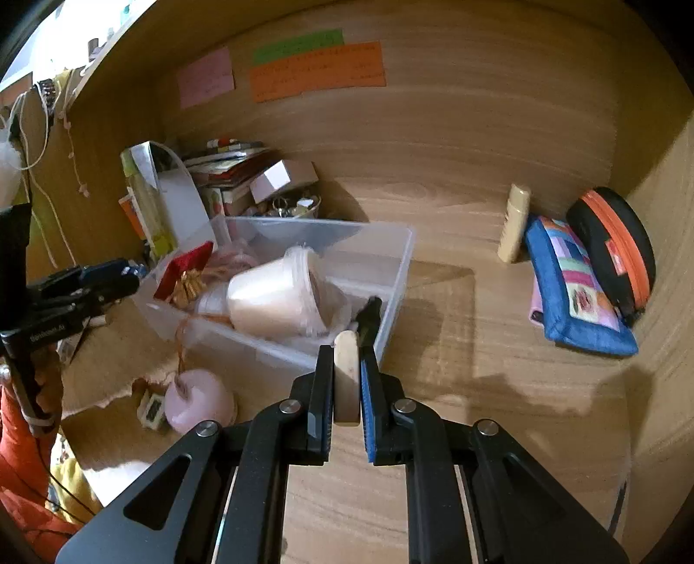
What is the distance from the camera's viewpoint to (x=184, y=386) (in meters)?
0.173

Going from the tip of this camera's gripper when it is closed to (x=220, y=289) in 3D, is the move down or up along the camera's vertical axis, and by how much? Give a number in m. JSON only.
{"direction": "up", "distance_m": 0.036}

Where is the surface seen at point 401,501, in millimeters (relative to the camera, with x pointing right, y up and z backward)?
(39, -142, -135)

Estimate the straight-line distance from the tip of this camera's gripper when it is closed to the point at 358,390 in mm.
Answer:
30

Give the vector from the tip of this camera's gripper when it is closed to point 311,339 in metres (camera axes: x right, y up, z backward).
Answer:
(-0.023, 0.001, -0.059)

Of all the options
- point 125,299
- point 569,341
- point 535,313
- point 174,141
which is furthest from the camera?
point 174,141

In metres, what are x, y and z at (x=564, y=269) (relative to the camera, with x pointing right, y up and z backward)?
(0.208, 0.018, -0.189)

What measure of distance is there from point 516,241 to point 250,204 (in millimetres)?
369

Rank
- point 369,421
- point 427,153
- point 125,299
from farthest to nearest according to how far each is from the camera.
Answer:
1. point 125,299
2. point 427,153
3. point 369,421

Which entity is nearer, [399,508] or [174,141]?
[399,508]

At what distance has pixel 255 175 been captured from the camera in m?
0.360

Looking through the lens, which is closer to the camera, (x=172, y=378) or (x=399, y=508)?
(x=399, y=508)

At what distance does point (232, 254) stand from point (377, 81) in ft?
0.899

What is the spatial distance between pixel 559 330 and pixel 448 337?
0.346 ft

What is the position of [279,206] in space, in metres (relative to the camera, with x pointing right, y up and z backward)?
(-0.086, 0.111, -0.346)

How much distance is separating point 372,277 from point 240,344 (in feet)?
0.567

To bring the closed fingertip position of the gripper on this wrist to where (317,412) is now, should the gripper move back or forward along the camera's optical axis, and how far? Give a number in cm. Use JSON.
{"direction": "back", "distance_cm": 5.8}

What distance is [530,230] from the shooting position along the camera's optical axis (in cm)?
26.0

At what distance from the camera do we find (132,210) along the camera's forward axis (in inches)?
15.05

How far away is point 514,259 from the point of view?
29.6 centimetres

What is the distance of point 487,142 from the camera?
0.258 m

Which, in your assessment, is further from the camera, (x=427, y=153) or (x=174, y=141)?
(x=174, y=141)

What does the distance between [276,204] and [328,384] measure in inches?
12.22

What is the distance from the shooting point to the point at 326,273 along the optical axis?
32.6cm

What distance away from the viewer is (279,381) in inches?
8.19

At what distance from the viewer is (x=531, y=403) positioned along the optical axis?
16.8 cm

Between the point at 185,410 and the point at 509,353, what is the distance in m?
0.278
